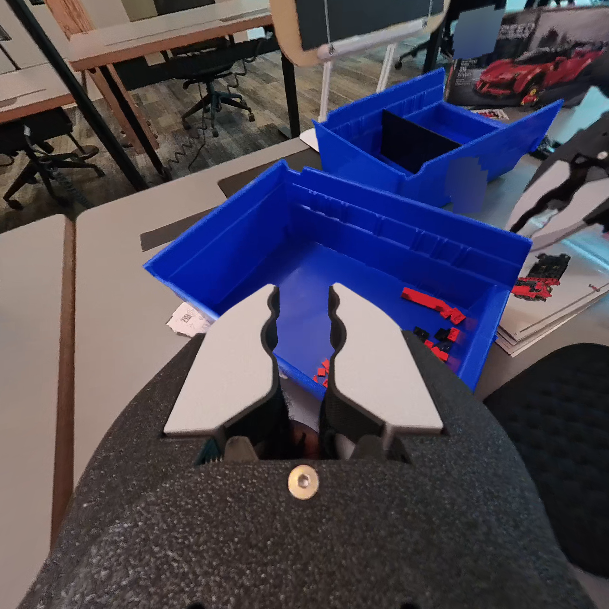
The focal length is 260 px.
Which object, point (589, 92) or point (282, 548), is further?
point (589, 92)

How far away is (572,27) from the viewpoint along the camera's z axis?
473 mm

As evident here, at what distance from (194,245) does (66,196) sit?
2484 millimetres

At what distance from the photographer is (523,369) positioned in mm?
260

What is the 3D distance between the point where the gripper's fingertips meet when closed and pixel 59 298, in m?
0.409

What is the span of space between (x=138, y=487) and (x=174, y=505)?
0.040ft

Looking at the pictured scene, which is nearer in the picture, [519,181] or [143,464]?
[143,464]

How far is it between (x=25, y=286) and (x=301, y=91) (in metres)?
3.222

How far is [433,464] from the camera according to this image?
0.056m

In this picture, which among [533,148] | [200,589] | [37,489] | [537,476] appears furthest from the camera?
[533,148]

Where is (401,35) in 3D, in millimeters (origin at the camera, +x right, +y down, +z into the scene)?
(166, -464, 440)

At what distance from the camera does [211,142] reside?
221.4 cm

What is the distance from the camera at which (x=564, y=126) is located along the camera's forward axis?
517 millimetres

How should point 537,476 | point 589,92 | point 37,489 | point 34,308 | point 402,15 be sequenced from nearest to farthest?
point 537,476
point 37,489
point 34,308
point 402,15
point 589,92

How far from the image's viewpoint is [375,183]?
348 millimetres

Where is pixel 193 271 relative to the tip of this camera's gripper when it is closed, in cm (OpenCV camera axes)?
(-12.1, -2.8, 13.6)

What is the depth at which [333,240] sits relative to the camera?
357mm

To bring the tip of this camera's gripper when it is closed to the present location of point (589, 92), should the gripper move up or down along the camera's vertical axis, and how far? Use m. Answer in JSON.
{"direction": "up", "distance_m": 0.476}

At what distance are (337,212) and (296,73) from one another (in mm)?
3797

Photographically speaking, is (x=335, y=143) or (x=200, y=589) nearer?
(x=200, y=589)

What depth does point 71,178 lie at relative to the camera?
2076 millimetres

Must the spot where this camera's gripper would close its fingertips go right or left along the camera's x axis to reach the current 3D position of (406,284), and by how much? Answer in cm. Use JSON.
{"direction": "right", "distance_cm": 13.1}

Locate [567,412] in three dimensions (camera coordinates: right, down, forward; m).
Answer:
(0.225, 0.093, 0.219)

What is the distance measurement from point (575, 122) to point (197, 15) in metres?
1.886

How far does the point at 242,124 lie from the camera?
93.32 inches

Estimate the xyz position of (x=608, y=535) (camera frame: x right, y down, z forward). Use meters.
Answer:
(0.209, 0.158, 0.175)

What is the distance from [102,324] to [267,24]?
5.387 ft
